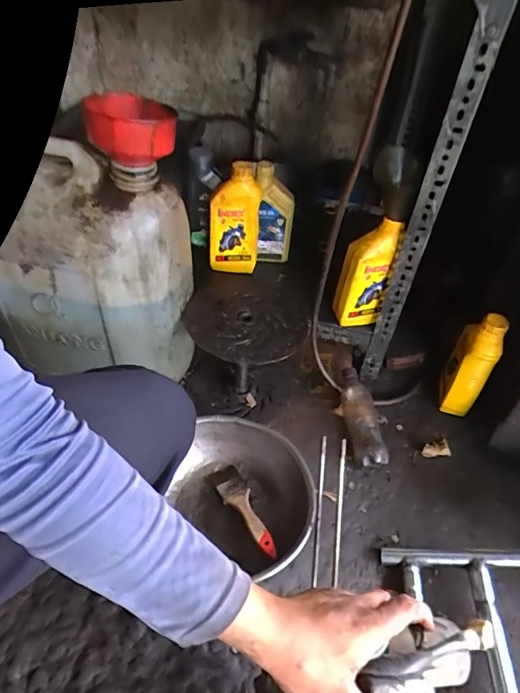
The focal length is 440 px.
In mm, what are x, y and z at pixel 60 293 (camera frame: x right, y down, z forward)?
(-305, -81, 679)

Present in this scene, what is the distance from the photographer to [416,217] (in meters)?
0.720

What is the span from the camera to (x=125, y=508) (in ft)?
1.083

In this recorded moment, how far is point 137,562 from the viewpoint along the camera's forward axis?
325 millimetres

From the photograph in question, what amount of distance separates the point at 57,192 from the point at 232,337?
0.334 meters

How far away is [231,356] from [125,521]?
408 mm

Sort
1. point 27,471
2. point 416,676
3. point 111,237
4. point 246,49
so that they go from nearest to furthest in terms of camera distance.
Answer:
point 27,471
point 416,676
point 111,237
point 246,49

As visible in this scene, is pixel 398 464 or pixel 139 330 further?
pixel 398 464

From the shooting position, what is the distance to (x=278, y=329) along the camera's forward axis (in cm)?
77.3

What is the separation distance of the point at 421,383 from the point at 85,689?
77.3 cm

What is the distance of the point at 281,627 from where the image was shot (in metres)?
0.342

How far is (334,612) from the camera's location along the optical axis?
14.27 inches

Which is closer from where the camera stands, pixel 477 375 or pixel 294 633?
pixel 294 633

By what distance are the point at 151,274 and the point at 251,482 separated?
15.34 inches

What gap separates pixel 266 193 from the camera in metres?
0.929

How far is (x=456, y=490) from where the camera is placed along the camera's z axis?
0.791m

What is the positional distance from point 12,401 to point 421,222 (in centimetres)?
64.9

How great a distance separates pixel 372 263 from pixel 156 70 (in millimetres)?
856

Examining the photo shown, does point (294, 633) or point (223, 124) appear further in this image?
point (223, 124)

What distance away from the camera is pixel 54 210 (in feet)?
2.014

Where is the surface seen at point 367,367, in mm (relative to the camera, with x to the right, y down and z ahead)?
(236, 46, 977)

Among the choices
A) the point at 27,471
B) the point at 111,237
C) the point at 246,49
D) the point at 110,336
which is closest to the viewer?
the point at 27,471

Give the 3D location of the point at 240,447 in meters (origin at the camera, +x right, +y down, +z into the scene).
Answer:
(-0.035, 0.181, 0.797)
